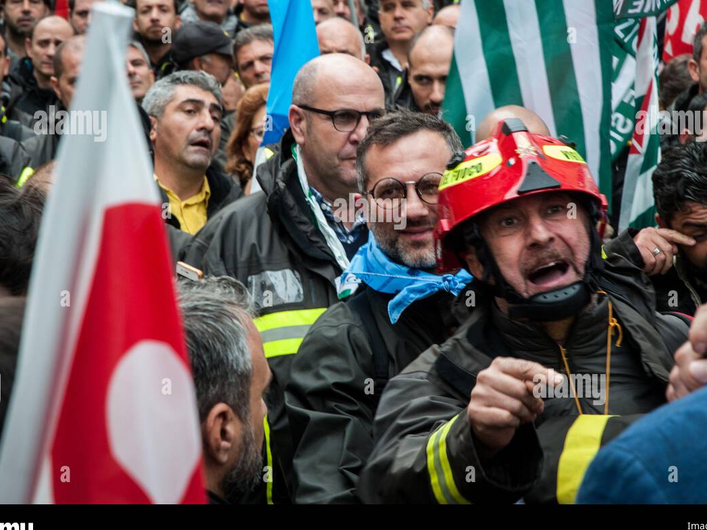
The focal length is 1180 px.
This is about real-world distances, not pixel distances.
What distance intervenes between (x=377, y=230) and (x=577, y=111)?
1.37 meters

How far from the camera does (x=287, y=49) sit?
6033mm

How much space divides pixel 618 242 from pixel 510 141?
3.94 feet

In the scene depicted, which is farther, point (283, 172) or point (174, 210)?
point (174, 210)

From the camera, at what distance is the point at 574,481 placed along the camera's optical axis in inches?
106

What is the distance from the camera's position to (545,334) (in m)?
3.07

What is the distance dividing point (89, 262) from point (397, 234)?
2241 mm

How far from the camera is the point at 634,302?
3.23 metres

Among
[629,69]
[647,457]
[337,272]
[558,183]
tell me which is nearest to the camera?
[647,457]

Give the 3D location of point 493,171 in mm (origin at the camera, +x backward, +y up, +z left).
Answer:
(-3134, 248, -374)

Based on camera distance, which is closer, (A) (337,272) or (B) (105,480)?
(B) (105,480)

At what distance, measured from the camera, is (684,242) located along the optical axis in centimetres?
437

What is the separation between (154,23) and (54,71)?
1.74 m

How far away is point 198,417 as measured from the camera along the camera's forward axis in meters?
2.62

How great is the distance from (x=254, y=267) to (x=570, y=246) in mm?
1691

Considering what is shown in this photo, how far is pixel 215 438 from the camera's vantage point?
8.60 ft

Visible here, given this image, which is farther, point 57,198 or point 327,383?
point 327,383

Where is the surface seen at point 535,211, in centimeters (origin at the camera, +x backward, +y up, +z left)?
(-313, 14, -49)

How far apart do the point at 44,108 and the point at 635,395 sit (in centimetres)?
677

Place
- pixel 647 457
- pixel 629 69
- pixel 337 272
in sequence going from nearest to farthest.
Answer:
1. pixel 647 457
2. pixel 337 272
3. pixel 629 69

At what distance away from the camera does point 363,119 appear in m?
4.96

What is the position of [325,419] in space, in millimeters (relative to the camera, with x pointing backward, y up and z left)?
(-3350, -438, 80)
